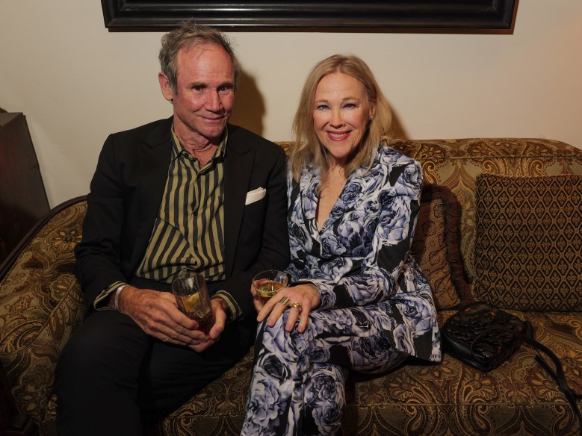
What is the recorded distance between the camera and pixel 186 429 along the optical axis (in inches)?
59.3

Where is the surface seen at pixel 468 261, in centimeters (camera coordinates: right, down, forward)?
(73, 18, 209)

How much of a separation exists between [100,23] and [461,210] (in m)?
1.65

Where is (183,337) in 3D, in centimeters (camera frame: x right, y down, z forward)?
(-33, 36, 153)

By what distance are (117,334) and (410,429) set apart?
0.93m

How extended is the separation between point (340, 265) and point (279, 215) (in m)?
0.29

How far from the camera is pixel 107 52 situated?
2.10 metres

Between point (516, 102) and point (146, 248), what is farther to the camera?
point (516, 102)

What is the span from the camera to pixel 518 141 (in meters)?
2.15

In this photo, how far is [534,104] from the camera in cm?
228

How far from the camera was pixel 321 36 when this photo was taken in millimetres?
2096

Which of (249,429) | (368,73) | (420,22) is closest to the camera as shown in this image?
(249,429)

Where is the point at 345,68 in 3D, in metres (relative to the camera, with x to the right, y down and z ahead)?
(0.18, -0.50, 1.68)

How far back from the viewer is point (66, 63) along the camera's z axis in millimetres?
2116

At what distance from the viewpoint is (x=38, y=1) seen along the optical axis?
200 centimetres

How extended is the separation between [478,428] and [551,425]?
0.22 metres

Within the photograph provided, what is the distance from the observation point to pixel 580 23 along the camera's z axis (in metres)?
2.14

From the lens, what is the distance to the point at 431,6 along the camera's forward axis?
203 centimetres

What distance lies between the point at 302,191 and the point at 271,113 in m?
0.58

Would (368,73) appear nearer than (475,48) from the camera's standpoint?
Yes

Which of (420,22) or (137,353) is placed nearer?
(137,353)

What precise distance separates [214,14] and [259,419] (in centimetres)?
153

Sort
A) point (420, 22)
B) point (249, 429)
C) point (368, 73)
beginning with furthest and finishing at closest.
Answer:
point (420, 22), point (368, 73), point (249, 429)
